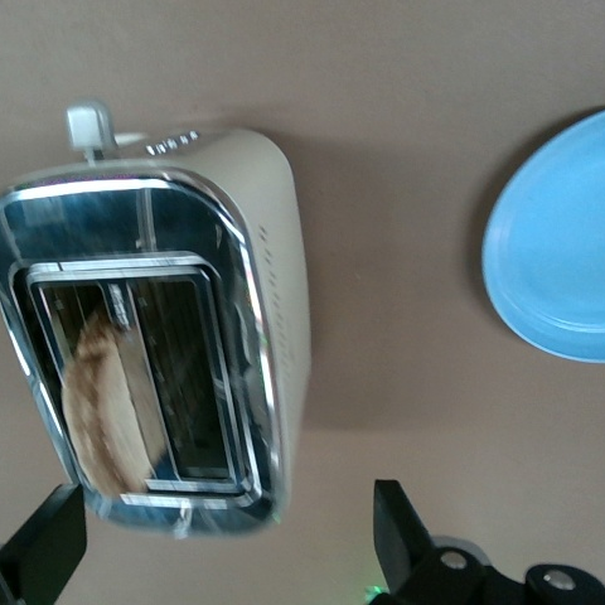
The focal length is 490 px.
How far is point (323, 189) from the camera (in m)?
0.394
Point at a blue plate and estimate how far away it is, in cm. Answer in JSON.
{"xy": [575, 230], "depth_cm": 36.6}
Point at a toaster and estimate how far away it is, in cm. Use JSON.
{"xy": [146, 261], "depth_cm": 24.3}
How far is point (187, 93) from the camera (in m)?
0.380
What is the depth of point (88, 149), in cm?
28.0
